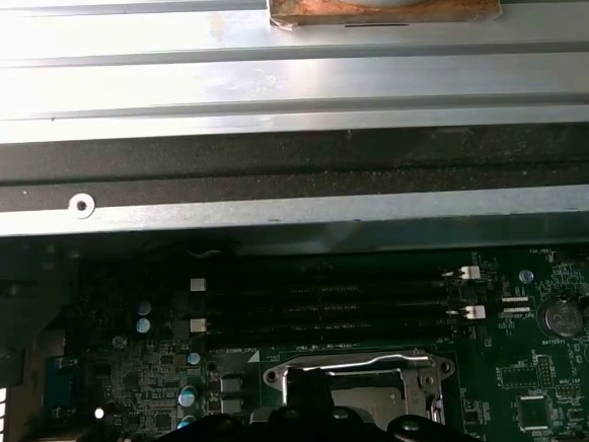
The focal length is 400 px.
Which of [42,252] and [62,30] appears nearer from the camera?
[42,252]

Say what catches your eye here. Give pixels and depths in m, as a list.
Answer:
- case wall [262, 214]: 0.078 m

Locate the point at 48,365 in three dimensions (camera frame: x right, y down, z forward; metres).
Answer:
(-0.126, 0.074, 0.198)

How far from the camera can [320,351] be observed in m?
0.215

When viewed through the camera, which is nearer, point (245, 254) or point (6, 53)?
point (245, 254)

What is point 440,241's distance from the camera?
0.216 metres

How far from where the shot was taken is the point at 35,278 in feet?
0.493

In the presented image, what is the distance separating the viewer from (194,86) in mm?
267

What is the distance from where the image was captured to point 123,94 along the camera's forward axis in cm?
26.4

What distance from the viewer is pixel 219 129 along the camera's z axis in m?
0.262

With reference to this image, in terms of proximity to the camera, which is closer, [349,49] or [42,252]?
[42,252]

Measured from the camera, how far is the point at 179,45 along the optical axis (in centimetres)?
27.2

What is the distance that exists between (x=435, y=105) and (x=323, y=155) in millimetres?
219

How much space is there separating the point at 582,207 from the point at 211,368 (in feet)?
0.605

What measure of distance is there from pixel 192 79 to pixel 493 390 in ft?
0.859

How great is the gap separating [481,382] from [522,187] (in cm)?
17.3

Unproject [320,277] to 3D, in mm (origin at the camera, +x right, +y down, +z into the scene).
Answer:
(15, 31, 223)

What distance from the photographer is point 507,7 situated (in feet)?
0.935
